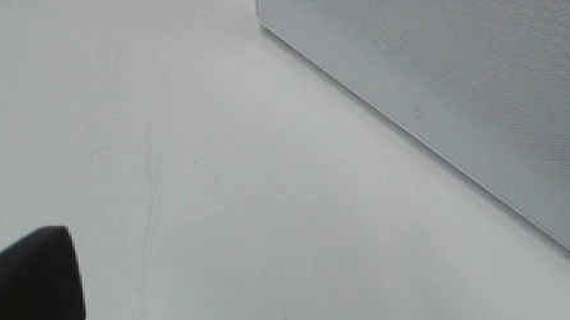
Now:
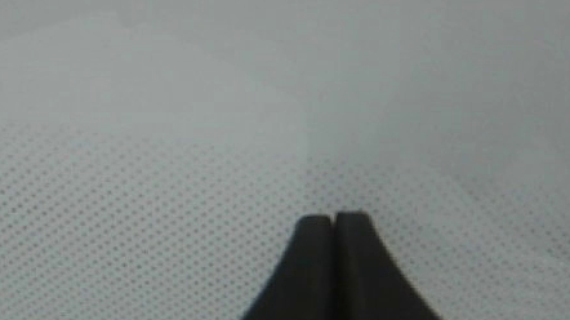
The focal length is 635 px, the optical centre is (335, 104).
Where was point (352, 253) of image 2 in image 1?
on the gripper
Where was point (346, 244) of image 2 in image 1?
on the gripper
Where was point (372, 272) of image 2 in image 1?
on the gripper
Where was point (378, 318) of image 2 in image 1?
on the gripper
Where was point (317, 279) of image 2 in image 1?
on the gripper
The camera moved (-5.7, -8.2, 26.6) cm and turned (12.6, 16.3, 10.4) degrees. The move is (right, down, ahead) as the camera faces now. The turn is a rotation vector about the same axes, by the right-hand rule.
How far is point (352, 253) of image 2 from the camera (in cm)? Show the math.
Match in image 1: it moves with the camera, so can't triangulate
Depth ≈ 10.0 cm
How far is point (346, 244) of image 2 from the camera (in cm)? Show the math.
Match in image 1: it moves with the camera, so can't triangulate
Depth ≈ 10.3 cm
